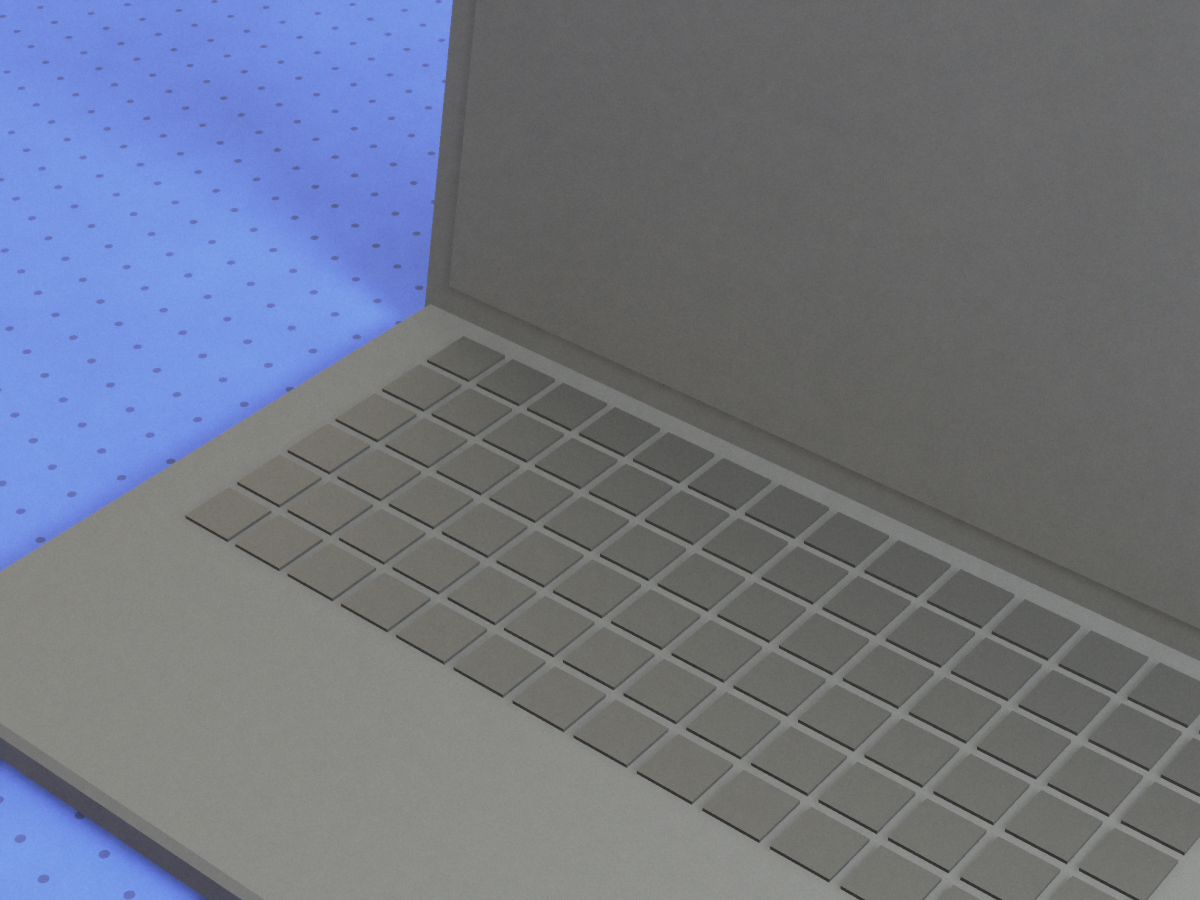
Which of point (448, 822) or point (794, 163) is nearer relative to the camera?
point (448, 822)

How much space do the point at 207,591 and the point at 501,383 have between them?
0.117m

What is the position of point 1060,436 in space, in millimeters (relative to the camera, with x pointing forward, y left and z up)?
(582, -114, 3)

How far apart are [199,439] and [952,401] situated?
21.7 cm

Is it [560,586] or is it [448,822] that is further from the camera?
[560,586]

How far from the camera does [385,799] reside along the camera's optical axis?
538mm

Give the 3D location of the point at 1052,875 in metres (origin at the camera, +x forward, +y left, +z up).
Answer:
(0.519, -0.100, -0.094)

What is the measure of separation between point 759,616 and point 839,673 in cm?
2.7

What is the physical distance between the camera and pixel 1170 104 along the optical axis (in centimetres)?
53.7

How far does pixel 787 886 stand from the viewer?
1.696ft

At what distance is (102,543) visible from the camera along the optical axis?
61.3cm

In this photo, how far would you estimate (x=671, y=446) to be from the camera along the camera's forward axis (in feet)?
2.123

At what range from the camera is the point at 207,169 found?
0.795 m

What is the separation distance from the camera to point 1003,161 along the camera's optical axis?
0.568m

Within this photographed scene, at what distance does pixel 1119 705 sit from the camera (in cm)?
56.3

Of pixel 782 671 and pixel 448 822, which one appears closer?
pixel 448 822

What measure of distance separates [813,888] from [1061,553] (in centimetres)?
12.5
